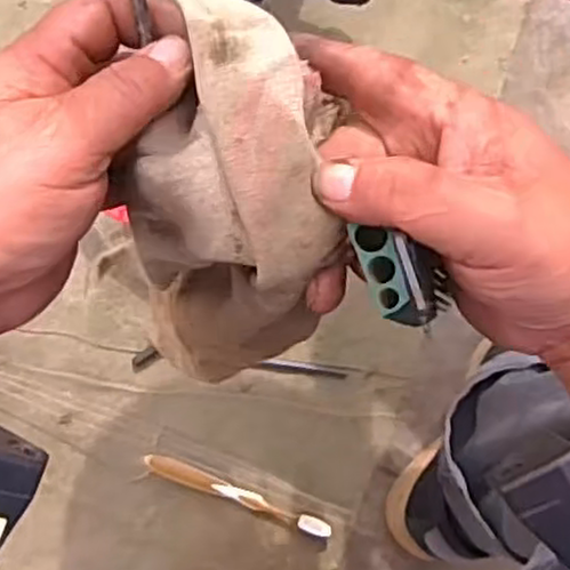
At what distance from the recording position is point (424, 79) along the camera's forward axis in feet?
0.96

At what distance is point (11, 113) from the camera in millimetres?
250

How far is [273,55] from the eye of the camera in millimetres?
280

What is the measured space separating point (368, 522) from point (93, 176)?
0.61 metres

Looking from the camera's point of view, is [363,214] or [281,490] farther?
[281,490]

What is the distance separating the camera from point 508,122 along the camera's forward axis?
0.928ft

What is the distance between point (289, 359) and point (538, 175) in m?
0.53

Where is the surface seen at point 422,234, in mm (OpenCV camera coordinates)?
(43, -16, 267)

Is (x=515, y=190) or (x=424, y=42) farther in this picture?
(x=424, y=42)

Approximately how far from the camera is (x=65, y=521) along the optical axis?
76.2cm

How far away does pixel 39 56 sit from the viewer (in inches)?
10.54

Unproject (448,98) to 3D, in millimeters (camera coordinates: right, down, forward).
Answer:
(56, -65, 288)

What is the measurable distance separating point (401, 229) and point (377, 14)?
1.846ft

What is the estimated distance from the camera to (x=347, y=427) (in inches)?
31.48

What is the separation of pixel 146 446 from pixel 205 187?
539 mm

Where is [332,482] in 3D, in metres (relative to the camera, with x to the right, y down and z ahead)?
(0.044, 0.187, 0.803)

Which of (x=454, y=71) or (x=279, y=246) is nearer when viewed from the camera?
(x=279, y=246)

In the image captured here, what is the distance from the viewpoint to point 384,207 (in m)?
0.27

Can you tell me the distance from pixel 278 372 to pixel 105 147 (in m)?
0.54

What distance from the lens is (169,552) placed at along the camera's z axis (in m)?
0.78

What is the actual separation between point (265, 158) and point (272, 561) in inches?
23.45
